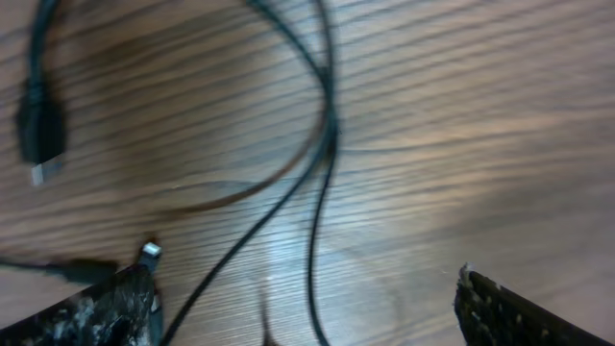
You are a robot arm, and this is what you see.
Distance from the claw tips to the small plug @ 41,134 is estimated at 0.13 metres.
